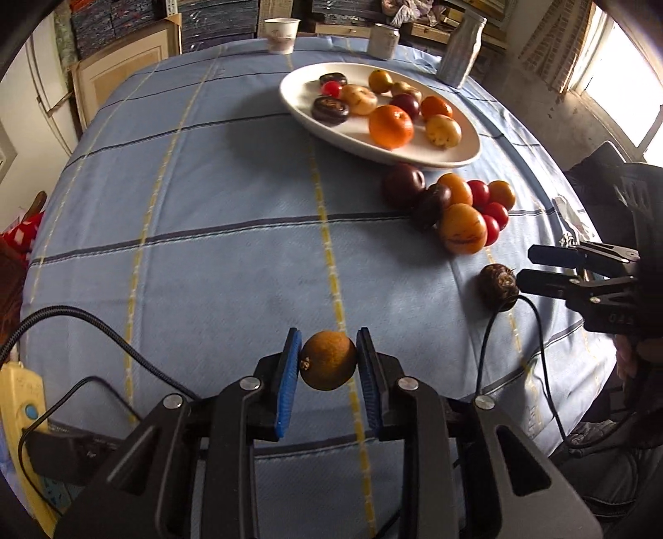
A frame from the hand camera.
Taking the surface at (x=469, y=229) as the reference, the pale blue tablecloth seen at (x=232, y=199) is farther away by 29 mm.
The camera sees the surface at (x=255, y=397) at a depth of 74 mm.
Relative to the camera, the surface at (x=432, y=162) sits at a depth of 199 mm.
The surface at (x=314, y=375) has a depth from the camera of 106 mm.
